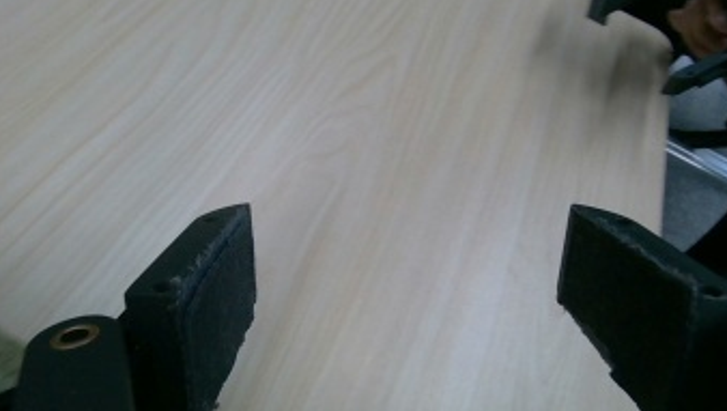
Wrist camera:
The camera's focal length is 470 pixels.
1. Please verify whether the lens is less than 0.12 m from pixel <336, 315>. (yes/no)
no
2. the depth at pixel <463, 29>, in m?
Looks like 0.405 m.
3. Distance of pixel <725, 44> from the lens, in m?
About 0.366 m.
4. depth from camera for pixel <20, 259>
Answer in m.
The depth is 0.239 m.
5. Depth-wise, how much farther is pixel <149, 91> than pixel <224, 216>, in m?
That's about 0.213 m.
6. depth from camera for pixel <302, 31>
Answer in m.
Depth: 0.363 m.
